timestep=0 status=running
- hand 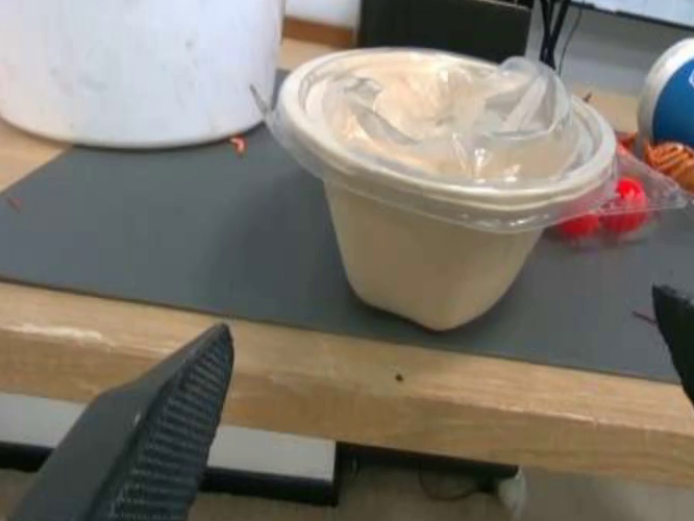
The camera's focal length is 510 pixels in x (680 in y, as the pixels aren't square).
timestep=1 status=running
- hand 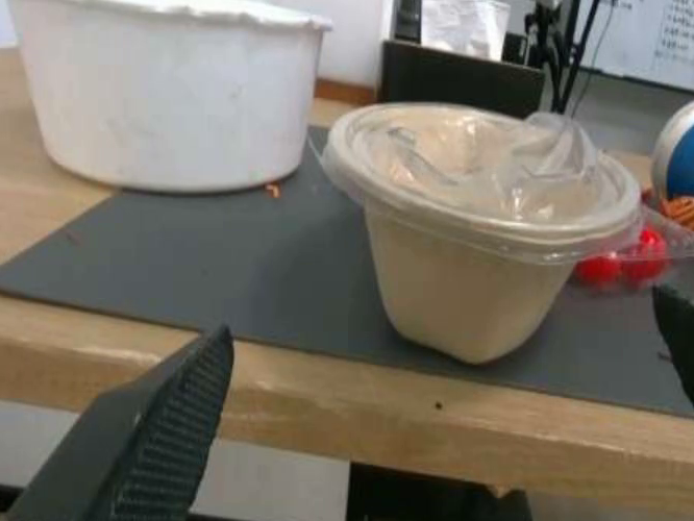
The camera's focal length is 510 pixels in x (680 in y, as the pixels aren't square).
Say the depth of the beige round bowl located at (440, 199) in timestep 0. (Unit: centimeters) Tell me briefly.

About 14.5cm from the camera.

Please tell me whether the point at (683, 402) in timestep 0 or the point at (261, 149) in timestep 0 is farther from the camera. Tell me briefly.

The point at (261, 149) in timestep 0, I'd say.

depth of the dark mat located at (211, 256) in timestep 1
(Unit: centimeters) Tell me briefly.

Around 27.9cm.

